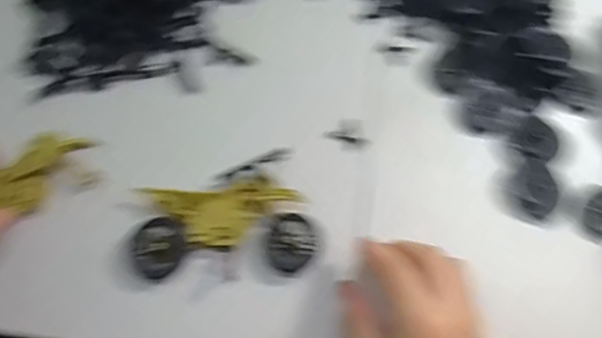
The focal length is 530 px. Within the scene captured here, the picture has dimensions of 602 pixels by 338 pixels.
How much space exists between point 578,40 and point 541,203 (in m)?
0.161

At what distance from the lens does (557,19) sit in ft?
1.443

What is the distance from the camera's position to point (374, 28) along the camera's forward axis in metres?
0.435

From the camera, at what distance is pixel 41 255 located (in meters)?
0.341

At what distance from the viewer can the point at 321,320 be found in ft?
1.083

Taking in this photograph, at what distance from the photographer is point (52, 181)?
0.356m

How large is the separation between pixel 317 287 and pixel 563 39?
0.980 ft

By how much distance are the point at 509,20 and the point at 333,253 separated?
0.830ft

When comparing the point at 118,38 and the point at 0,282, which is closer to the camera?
the point at 0,282

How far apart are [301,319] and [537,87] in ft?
0.858

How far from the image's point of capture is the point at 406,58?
16.71 inches

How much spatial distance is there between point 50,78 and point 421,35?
0.286 m

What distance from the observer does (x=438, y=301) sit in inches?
11.44

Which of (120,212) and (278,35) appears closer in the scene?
(120,212)

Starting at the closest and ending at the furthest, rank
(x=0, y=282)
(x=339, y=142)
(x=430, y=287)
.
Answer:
(x=430, y=287) < (x=0, y=282) < (x=339, y=142)

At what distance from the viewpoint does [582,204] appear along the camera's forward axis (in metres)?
0.376

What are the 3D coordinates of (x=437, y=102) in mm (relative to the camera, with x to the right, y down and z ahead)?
(108, -53, 411)

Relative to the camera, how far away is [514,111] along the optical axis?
408mm

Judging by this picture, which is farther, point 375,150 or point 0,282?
point 375,150

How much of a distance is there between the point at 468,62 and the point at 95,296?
31.9cm

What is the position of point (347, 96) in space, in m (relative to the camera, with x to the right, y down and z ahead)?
(0.037, -0.056, 0.409)

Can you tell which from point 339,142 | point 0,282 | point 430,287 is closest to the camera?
point 430,287

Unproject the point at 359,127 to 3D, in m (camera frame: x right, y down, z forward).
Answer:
(0.044, -0.030, 0.388)
